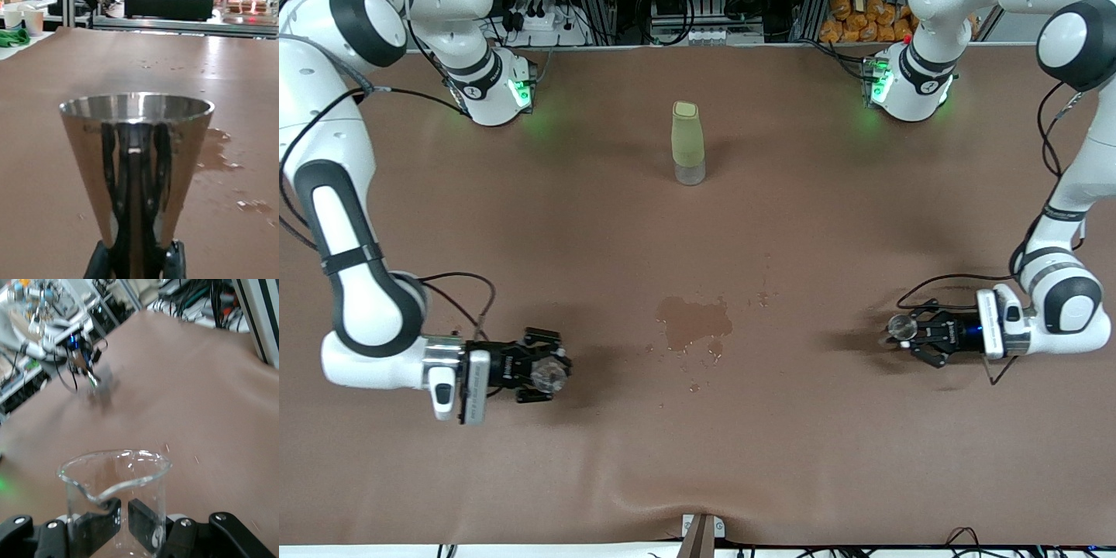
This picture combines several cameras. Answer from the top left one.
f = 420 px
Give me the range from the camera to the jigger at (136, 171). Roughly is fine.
11 cm

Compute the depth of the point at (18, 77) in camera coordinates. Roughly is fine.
89 cm

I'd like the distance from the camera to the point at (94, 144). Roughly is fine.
11 cm

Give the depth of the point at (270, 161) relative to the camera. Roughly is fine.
51 cm

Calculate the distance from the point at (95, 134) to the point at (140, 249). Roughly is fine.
4 cm

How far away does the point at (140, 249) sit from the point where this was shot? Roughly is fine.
13 cm

